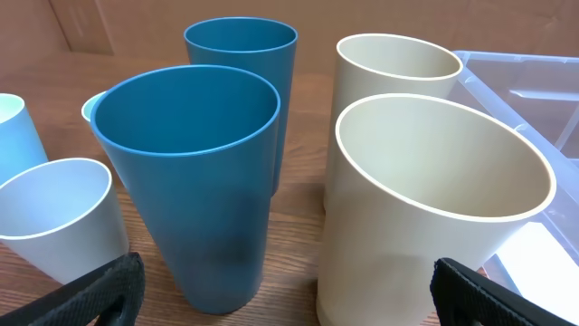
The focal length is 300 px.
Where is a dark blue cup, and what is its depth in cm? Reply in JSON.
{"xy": [194, 172], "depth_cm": 12.0}
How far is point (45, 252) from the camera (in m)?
0.187
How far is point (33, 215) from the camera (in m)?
0.226
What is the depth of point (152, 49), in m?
0.610
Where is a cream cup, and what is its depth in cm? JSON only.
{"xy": [425, 208], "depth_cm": 9.9}
